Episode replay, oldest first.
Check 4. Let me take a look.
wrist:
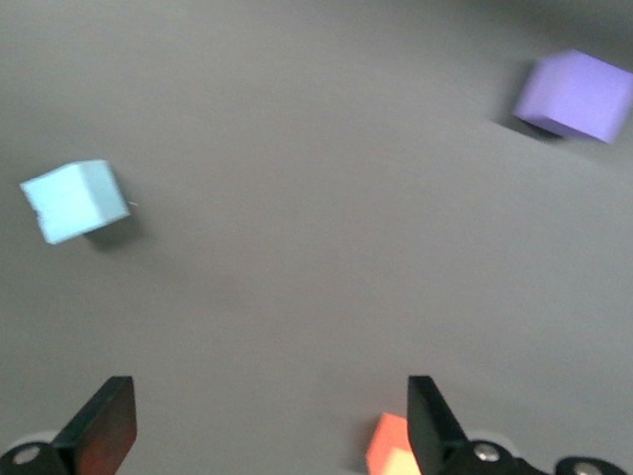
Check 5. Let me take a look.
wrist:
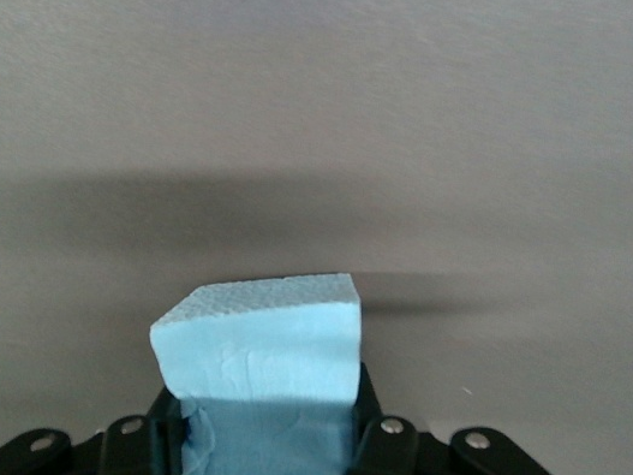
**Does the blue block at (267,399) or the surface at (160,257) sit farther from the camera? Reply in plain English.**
Between the surface at (160,257) and the blue block at (267,399), the one that lies farther from the camera is the surface at (160,257).

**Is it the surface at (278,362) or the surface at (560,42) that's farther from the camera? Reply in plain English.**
Between the surface at (278,362) and the surface at (560,42), the one lying at greater depth is the surface at (560,42).

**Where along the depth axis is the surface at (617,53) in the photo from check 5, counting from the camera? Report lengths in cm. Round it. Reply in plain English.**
The surface at (617,53) in the photo from check 5 sits 15 centimeters from the camera.

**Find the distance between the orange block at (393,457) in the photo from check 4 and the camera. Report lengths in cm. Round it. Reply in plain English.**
In camera coordinates, the orange block at (393,457) in the photo from check 4 has a depth of 49 centimeters.

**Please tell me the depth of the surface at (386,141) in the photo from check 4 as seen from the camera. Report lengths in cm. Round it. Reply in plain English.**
The z-distance from the camera to the surface at (386,141) in the photo from check 4 is 47 centimeters.

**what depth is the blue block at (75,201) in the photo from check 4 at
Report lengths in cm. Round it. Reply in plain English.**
The blue block at (75,201) in the photo from check 4 appears at a camera distance of 42 centimeters.

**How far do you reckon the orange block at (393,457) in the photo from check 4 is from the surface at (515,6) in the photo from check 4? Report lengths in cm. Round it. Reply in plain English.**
The estimated distance from the surface at (515,6) in the photo from check 4 to the orange block at (393,457) in the photo from check 4 is 46 centimeters.

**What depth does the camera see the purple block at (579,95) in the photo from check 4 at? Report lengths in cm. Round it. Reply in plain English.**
The camera is separated from the purple block at (579,95) in the photo from check 4 by 41 centimeters.

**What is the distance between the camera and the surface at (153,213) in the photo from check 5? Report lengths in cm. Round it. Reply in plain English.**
Relative to the camera, the surface at (153,213) in the photo from check 5 sits at a depth of 17 centimeters.

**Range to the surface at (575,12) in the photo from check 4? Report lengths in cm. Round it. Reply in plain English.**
In camera coordinates, the surface at (575,12) in the photo from check 4 has a depth of 45 centimeters.

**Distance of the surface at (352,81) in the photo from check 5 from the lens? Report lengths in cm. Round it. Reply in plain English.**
Measured from the camera, the surface at (352,81) in the photo from check 5 is 16 centimeters away.

